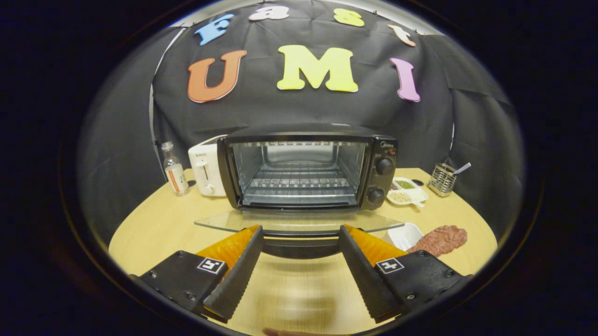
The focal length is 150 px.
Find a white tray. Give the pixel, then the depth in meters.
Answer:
(405,235), 0.197 meters

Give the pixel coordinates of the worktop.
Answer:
(154,233)

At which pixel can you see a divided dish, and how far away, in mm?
[407,190], 371 mm

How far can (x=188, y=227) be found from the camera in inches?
9.54

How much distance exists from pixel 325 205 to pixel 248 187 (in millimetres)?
175

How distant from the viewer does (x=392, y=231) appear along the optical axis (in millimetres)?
209

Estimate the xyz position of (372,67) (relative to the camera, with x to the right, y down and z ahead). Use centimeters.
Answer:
(32.6, -55.7, 48.5)

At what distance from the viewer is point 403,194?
1.177 ft

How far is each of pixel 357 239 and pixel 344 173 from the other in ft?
0.98

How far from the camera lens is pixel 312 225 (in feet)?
0.95

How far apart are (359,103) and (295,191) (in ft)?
1.69

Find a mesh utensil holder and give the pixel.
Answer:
[442,179]

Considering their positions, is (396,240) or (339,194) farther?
(339,194)

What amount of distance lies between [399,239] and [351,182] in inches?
7.28

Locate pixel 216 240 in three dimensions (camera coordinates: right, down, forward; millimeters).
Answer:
(-170, 157, 229)

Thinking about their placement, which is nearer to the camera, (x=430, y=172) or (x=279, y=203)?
(x=279, y=203)

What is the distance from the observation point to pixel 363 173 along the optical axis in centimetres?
27.2

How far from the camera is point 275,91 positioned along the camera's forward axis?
527 mm

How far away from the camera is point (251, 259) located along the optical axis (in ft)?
0.31

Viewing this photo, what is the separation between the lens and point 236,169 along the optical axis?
0.27 meters

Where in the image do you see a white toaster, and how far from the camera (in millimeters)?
(206, 170), 324 millimeters

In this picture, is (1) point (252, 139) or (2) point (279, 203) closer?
(1) point (252, 139)

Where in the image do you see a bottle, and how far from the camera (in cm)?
(174,168), 32.5 cm
